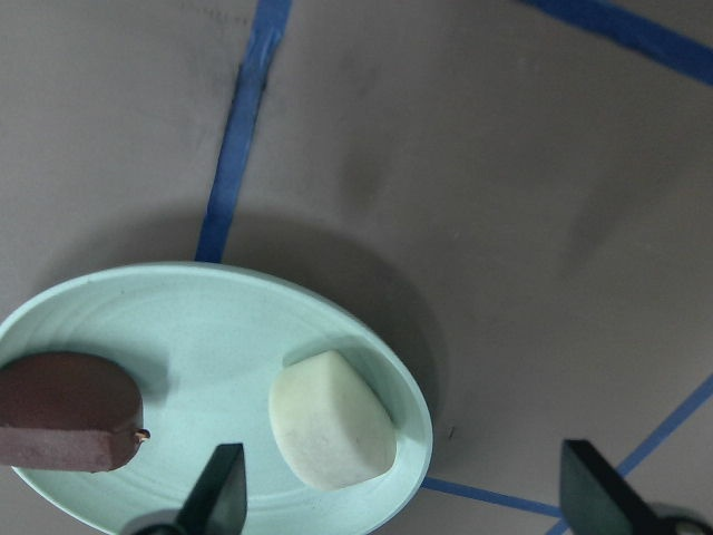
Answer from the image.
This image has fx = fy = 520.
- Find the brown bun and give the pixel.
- (67,412)
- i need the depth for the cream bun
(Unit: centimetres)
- 21.3 centimeters
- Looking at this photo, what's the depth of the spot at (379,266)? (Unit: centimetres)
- 21.2 centimeters
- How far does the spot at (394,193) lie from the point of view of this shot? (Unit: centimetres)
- 19.4 centimeters
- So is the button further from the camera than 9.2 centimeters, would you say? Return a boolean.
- I don't see the button anywhere in the frame.
